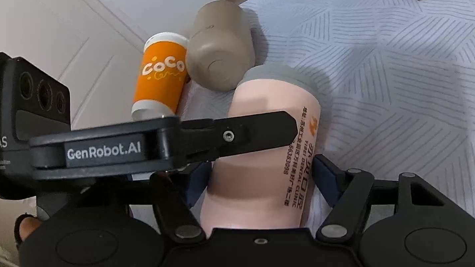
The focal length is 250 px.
Query: Quick check: the tan cup at (220, 54) wider than 5 centimeters? True or false?
Result: True
Query: Which of the orange paper cup at (163, 73) and the pink tumbler at (259, 189) is at the front, depth-wise? Use a full sentence.
Result: Between the orange paper cup at (163, 73) and the pink tumbler at (259, 189), the one closer to the camera is the pink tumbler.
Query: Camera-to-tan cup at (220, 54) range? Use a full sentence.
Result: The estimated depth of the tan cup at (220, 54) from the camera is 23.7 centimeters.
